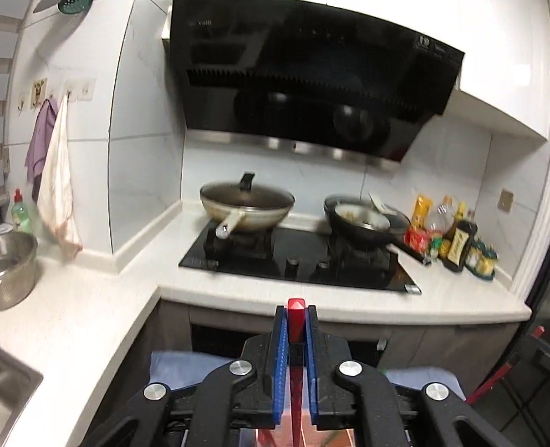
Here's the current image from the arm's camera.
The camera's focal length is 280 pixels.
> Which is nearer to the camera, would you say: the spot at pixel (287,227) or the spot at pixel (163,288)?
The spot at pixel (163,288).
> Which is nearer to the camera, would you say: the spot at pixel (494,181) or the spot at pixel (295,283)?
The spot at pixel (295,283).
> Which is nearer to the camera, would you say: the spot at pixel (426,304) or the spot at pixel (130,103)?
The spot at pixel (130,103).
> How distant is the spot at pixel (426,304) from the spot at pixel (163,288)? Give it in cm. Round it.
76 cm.
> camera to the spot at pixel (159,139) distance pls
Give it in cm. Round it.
88 cm.
